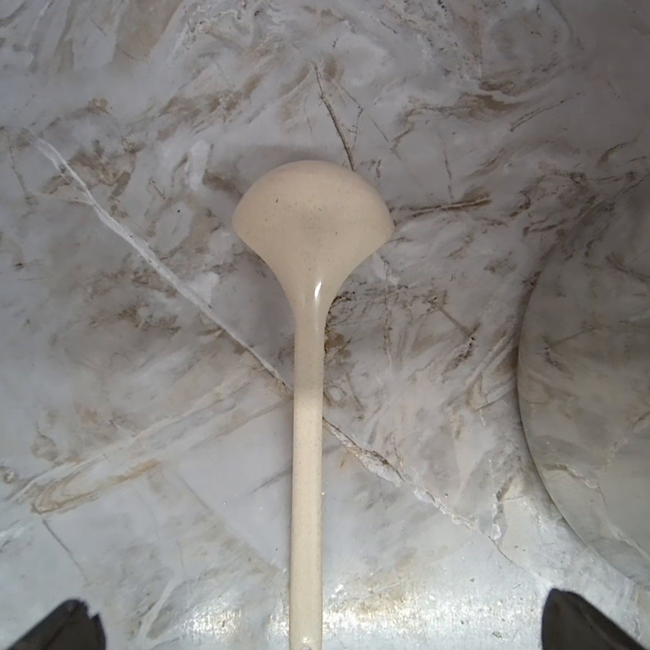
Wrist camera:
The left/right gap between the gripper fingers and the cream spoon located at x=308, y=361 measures 0.7 centimetres left.
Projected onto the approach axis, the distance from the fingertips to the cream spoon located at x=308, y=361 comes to 14.8 centimetres.
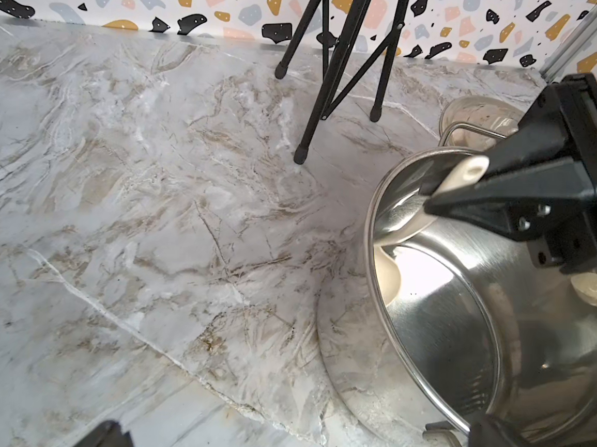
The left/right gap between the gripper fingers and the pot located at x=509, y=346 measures 25.7 centimetres right.
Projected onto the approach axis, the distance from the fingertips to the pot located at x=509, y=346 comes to 26.3 centimetres.
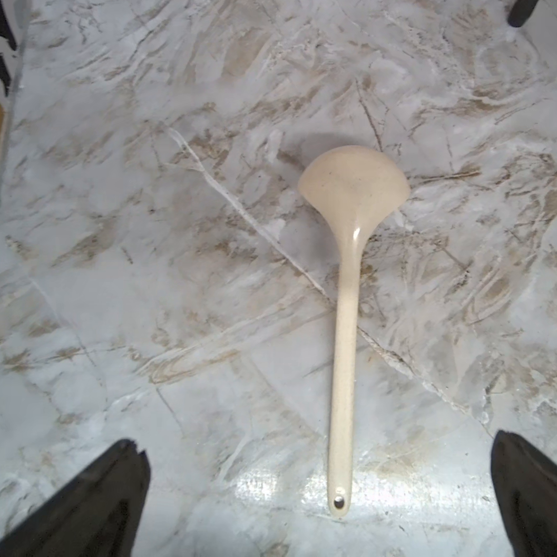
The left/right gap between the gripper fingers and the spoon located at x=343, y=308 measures 1.8 centimetres right.
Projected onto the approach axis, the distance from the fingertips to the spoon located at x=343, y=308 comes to 15.9 centimetres.
